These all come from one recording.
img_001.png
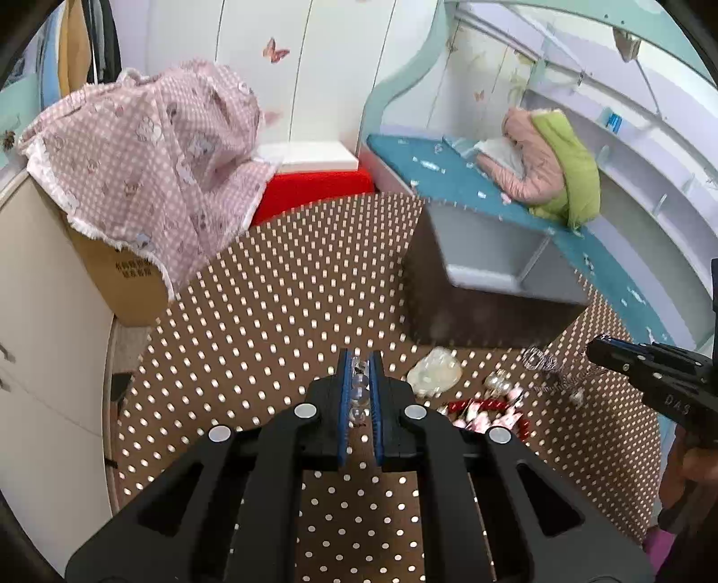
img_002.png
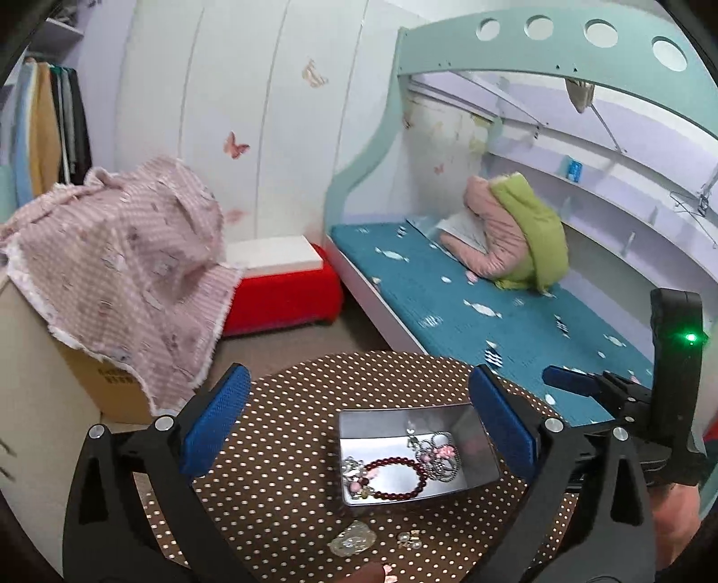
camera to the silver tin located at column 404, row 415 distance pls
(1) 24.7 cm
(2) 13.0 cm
(1)
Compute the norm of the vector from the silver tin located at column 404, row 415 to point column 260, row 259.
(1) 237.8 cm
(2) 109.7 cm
(2)
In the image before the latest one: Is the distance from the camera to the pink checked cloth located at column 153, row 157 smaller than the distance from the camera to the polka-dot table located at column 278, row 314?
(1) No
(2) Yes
(1)
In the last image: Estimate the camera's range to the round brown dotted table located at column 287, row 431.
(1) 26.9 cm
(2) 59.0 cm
(1)
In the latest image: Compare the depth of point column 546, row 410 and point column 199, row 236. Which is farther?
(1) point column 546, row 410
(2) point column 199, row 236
(2)
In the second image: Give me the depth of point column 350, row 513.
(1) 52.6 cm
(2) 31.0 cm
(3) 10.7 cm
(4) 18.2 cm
(4)
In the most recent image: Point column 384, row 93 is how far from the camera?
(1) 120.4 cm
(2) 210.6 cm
(1)
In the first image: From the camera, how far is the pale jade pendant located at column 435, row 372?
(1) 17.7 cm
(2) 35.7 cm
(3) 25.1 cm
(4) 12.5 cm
(1)
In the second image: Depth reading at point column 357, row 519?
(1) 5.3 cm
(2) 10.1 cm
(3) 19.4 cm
(3)
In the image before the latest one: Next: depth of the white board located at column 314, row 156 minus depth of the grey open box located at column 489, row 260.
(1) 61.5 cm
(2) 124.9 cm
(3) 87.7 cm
(3)
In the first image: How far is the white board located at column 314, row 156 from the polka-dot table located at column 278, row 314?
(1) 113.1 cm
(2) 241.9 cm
(1)
